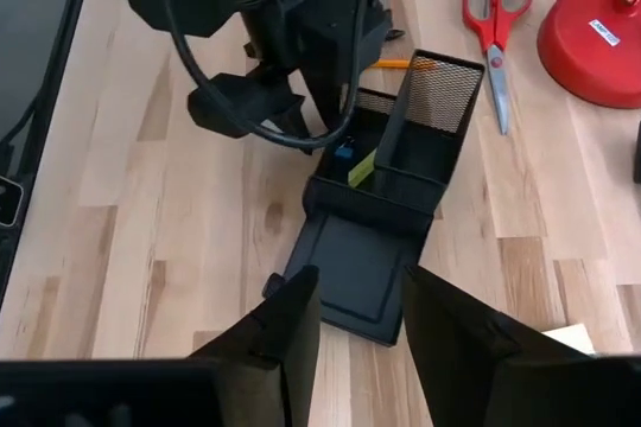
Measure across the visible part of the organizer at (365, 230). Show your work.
Real size ≈ 23.0 cm
Edges: (330, 323), (423, 51)
Size in the image = √((423 − 330)² + (323 − 51)²) = 287 px
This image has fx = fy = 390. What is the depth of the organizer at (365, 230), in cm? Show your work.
Distance from the camera = focal length × real size / size in the image = 390 × 23.0 / 287 = 31.3 cm
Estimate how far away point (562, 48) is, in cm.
37.3
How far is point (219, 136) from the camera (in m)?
0.39
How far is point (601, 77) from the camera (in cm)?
35.8
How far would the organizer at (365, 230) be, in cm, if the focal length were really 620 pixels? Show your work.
Distance from the camera = focal length × real size / size in the image = 620 × 23.0 / 287 = 49.7 cm
